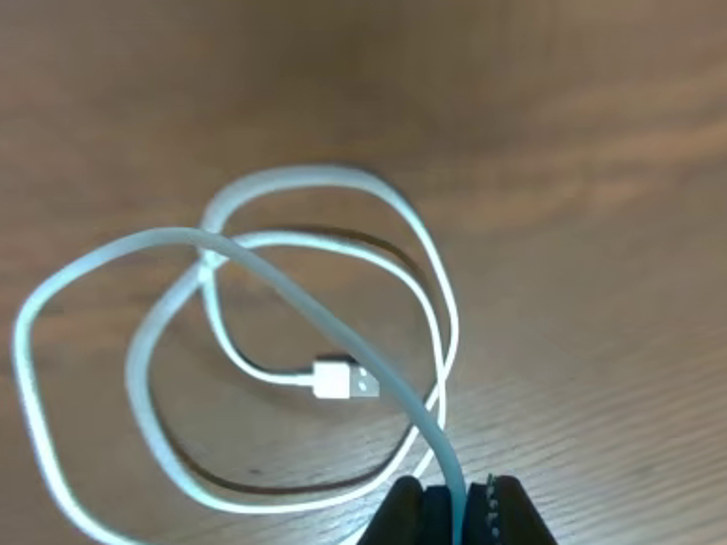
In this image, the depth of point column 303, row 136 is roughly 26 cm.
The 3D distance between point column 502, row 10 and point column 233, row 53 comes to 11 cm.
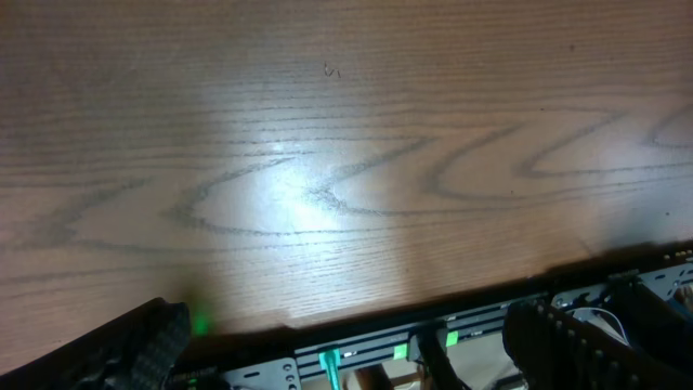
In this image, the depth of point column 674, row 179 is roughly 39 cm.
The 3D distance between point column 674, row 179 and point column 410, row 284 comes to 32 cm.
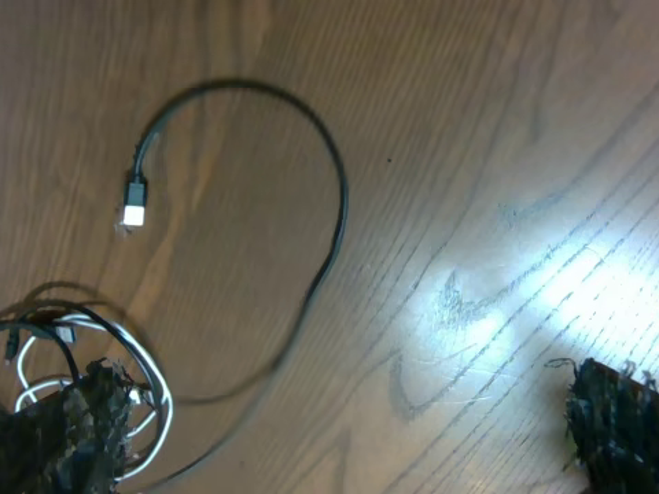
In this image, the depth of point column 175, row 246 is roughly 33 cm.
The 3D distance between point column 177, row 271 and point column 466, row 91 comes to 24 cm.
